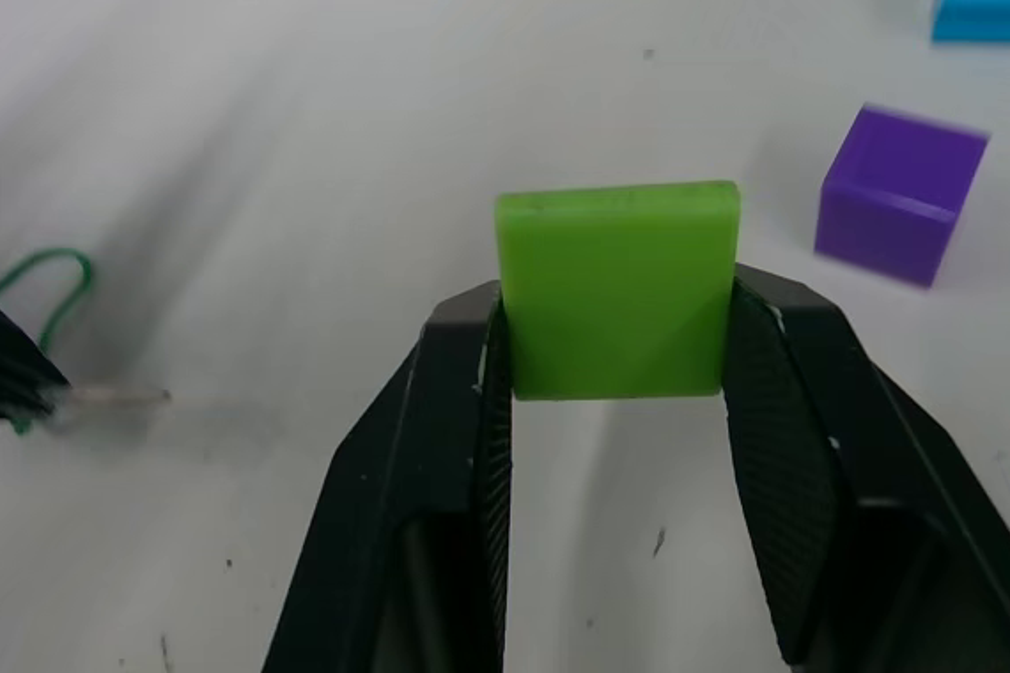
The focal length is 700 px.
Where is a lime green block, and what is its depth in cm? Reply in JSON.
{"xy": [617, 275], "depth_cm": 8.5}
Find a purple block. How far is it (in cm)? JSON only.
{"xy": [901, 176], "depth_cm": 15.9}
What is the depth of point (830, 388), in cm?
6.6
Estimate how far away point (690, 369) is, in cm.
9.2
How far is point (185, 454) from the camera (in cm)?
18.9
